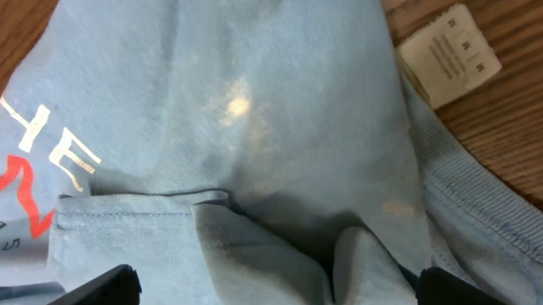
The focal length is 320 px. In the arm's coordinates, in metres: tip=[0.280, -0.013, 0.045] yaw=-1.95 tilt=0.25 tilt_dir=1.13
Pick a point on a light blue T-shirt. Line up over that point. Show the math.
Light blue T-shirt: pixel (217, 152)
Spot straight below the gripper: (307, 196)
Offset right in the picture ≈ -0.042 m
Offset up in the picture ≈ 0.018 m
Picture right, in the arm's axes = (cos(yaw), sin(yaw)) = (cos(-1.95), sin(-1.95)) = (-0.370, -0.929)
Picture up, in the arm's axes = (-sin(yaw), cos(yaw)) = (0.929, -0.370)
Move = offset right · picture right + offset up · picture up = -0.042 · (-0.370, -0.929) + 0.018 · (0.929, -0.370) = (0.032, 0.032) m
New position = tip + move = (0.280, -0.013) + (0.032, 0.032) = (0.312, 0.019) m
Length of the move = √(0.032² + 0.032²) = 0.045 m
Lined up to begin with (within 0.02 m)? 0.045 ≥ 0.02, so no
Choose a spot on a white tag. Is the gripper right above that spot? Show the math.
White tag: pixel (449, 58)
Spot straight below the gripper: (307, 196)
Offset right in the picture ≈ 0.047 m
Offset up in the picture ≈ 0.061 m
Picture right, in the arm's axes = (cos(yaw), sin(yaw)) = (cos(-1.95), sin(-1.95)) = (-0.370, -0.929)
Picture up, in the arm's axes = (-sin(yaw), cos(yaw)) = (0.929, -0.370)
Move = offset right · picture right + offset up · picture up = 0.047 · (-0.370, -0.929) + 0.061 · (0.929, -0.370) = (0.039, -0.066) m
New position = tip + move = (0.280, -0.013) + (0.039, -0.066) = (0.319, -0.079) m
Length of the move = √(0.039² + (-0.066)²) = 0.077 m
Lined up (within 0.02 m)? 0.077 ≥ 0.02, so no
